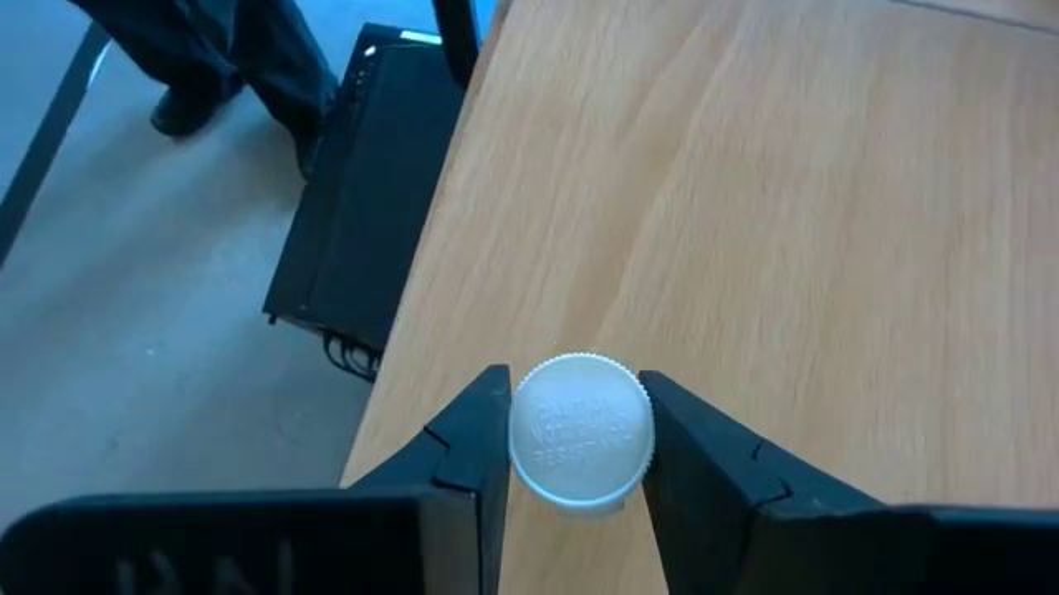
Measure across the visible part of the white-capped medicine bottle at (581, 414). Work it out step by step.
Actual size ≈ 2.8 cm
Edges: (581, 352), (581, 511)
Apparent size = 511 − 352 = 159 px
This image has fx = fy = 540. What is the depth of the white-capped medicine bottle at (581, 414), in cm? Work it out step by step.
Depth = focal length × actual size / apparent size = 540 × 2.8 / 159 = 9.5 cm
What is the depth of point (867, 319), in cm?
16.5
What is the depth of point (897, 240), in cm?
17.1
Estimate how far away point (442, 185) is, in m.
0.179
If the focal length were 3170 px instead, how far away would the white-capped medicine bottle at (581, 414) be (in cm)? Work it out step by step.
Depth = focal length × actual size / apparent size = 3170 × 2.8 / 159 = 55.8 cm
